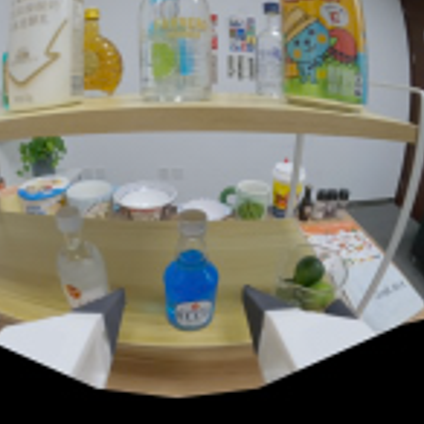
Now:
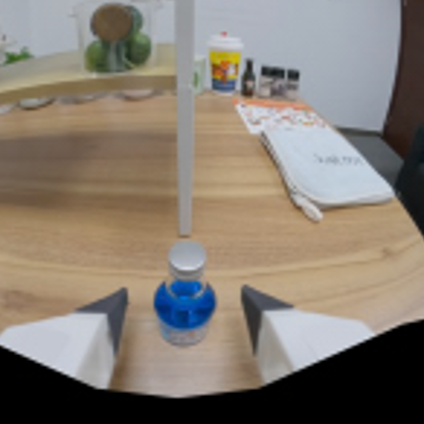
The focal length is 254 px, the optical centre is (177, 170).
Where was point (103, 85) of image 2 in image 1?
hidden
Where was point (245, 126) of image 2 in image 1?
hidden
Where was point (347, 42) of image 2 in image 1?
hidden
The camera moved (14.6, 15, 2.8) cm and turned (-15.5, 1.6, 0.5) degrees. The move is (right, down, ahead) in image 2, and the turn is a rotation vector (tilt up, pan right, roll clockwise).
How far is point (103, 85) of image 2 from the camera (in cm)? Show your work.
Same point in image 1: hidden, so can't triangulate
Depth by eye ~ 16.5 cm
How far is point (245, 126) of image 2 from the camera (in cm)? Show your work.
Same point in image 1: hidden, so can't triangulate
Depth by eye ~ 47.2 cm
